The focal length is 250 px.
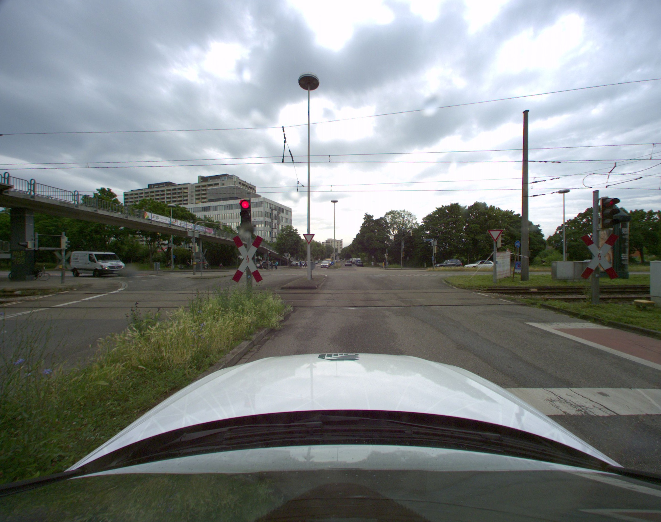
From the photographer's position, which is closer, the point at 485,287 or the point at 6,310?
the point at 6,310

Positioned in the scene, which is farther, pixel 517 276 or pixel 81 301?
pixel 517 276

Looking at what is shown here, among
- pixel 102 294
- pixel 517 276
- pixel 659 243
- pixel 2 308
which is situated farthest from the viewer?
pixel 659 243

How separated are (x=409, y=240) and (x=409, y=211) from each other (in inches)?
372

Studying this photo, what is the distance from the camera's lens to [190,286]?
596 inches

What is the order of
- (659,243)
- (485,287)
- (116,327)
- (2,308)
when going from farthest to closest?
1. (659,243)
2. (485,287)
3. (116,327)
4. (2,308)

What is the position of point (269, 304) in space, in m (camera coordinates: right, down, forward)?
(-1.74, 1.17, 6.55)

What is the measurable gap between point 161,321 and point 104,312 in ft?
17.3

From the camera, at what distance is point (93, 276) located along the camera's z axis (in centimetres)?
2219

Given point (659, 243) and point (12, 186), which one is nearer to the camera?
point (12, 186)

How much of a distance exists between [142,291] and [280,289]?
6.97m

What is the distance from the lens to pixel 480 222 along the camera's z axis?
51041mm

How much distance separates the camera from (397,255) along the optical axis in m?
67.5

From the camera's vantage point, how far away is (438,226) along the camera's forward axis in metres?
51.9

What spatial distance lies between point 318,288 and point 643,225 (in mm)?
68321

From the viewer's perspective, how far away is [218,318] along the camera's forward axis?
4983mm

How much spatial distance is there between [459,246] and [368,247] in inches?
849

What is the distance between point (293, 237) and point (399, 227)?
2866 cm

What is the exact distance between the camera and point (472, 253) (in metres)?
55.0

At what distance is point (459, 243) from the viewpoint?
53.1 m

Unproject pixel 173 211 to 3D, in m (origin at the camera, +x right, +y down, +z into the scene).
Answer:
(-35.04, -10.26, 53.73)

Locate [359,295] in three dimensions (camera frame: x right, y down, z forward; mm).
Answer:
(1050, 1551, 10742)

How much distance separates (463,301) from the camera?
360 inches
